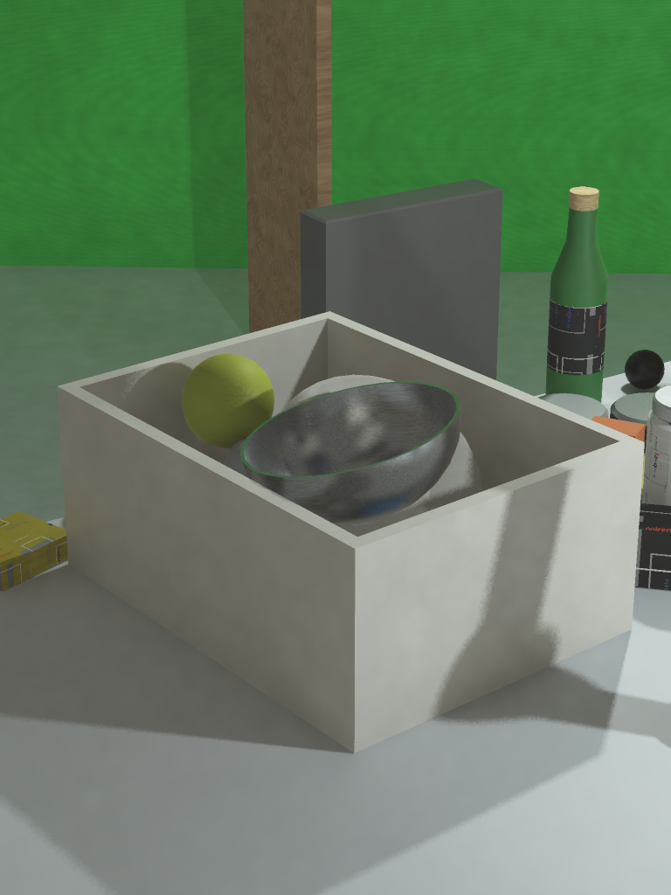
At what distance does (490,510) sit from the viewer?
146.7 centimetres

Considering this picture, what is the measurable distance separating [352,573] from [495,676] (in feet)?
0.650

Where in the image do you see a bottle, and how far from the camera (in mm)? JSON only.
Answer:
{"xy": [578, 304], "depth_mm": 2017}

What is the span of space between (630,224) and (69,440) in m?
3.474

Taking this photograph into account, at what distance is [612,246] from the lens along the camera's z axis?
16.372ft

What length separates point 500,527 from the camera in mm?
1480

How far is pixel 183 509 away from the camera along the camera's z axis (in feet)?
5.116

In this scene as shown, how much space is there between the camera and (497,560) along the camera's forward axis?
149.0 centimetres

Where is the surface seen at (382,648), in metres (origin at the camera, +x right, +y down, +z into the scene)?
(0.034, 0.148, 1.438)

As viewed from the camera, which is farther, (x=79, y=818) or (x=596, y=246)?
(x=596, y=246)

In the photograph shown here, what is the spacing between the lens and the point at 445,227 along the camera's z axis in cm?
325.3

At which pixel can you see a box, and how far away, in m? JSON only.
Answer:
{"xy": [29, 548], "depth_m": 1.710}

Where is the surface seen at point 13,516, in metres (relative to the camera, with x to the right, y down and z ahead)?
(-0.292, 0.062, 1.770)

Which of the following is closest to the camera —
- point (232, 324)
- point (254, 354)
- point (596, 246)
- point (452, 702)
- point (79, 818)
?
point (79, 818)

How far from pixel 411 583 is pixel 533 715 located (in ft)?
0.524

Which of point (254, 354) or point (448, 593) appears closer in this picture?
point (448, 593)

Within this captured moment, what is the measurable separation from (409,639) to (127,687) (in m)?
0.242

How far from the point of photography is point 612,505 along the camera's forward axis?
61.39 inches

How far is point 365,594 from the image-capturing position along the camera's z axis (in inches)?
55.44
